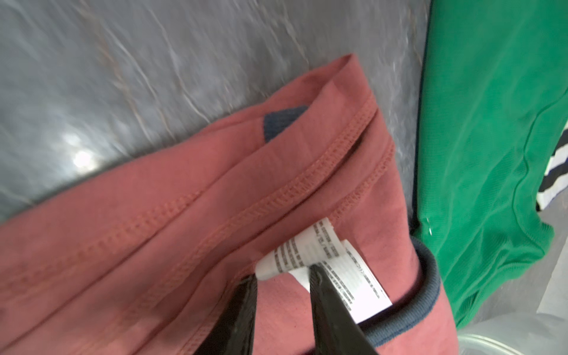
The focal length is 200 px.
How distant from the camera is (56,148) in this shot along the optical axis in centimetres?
6.1

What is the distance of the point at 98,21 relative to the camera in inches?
2.28

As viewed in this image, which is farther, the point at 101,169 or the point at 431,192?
the point at 431,192

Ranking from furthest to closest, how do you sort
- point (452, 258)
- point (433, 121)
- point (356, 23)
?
point (452, 258)
point (433, 121)
point (356, 23)

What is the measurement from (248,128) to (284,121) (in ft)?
0.048

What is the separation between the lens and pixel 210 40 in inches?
2.74

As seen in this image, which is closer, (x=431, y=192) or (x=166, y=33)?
(x=166, y=33)

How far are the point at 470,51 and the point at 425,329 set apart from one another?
0.151 meters

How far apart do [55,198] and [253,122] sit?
6.6 cm

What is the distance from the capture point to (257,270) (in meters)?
0.084

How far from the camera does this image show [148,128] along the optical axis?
0.226 feet

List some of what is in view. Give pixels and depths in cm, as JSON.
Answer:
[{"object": "red cloth", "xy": [154, 215], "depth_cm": 7.0}, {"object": "floor", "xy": [123, 77], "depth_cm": 6.3}, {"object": "label", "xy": [322, 256], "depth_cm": 8.3}]

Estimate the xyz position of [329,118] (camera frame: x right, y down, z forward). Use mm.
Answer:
(19, -21, 82)

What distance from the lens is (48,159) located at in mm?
61

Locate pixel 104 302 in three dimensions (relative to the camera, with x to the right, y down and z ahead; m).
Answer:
(-0.061, 0.041, 0.068)

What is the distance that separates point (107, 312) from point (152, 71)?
7.9 centimetres

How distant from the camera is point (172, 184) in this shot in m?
0.071

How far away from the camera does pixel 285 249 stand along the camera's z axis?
85mm
